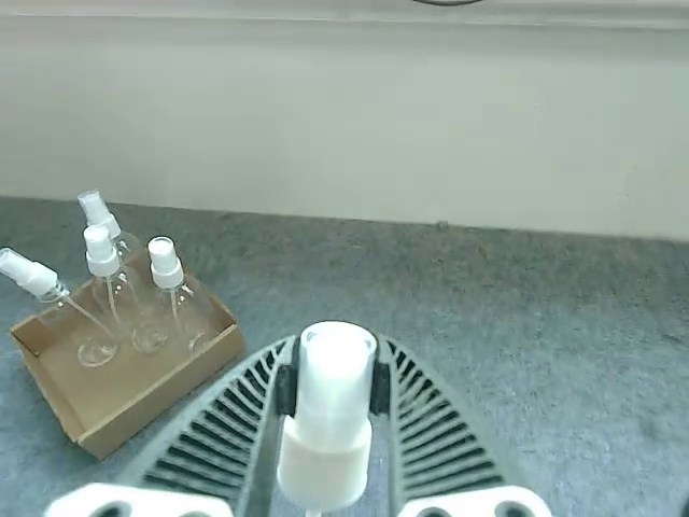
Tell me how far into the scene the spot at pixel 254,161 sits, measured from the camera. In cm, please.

53.5

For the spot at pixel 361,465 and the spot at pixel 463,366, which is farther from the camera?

spot at pixel 463,366

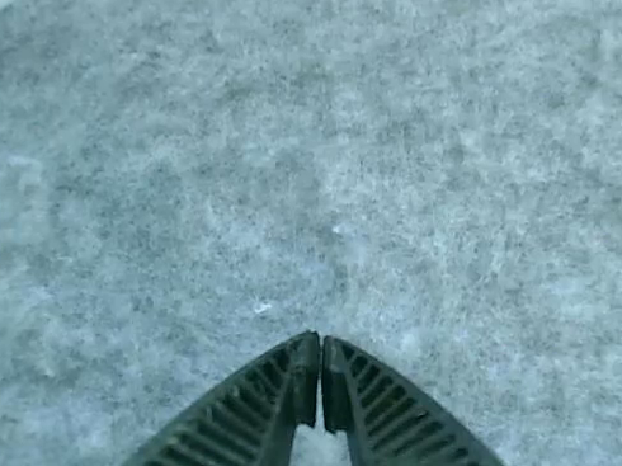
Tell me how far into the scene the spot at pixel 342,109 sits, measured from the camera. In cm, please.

16.8

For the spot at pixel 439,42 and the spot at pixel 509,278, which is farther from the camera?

spot at pixel 439,42

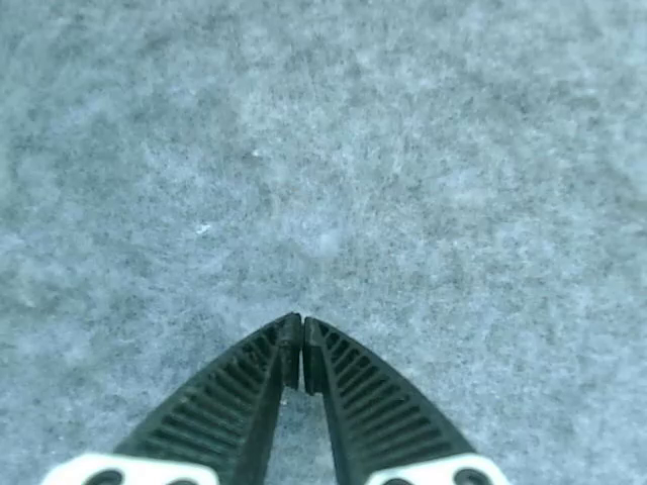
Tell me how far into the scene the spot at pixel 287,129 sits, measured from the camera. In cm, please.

14.4

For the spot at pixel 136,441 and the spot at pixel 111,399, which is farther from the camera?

spot at pixel 111,399

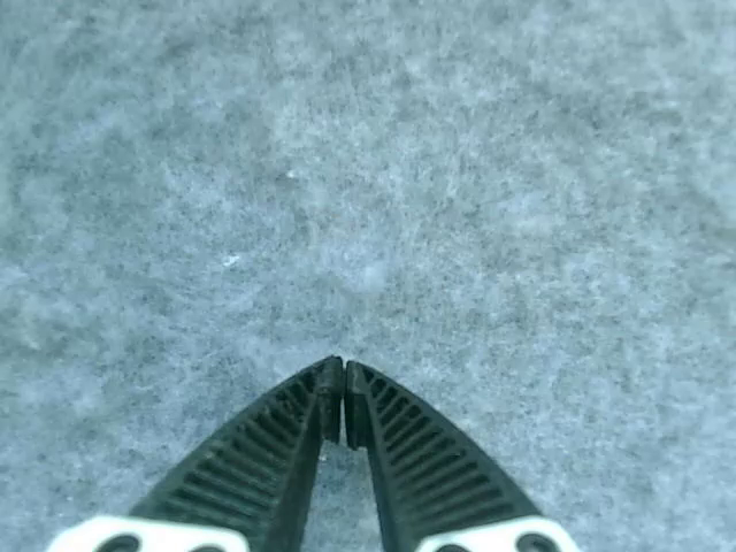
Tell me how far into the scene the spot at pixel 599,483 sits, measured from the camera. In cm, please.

12.6

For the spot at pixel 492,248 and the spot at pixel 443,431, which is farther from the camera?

spot at pixel 492,248

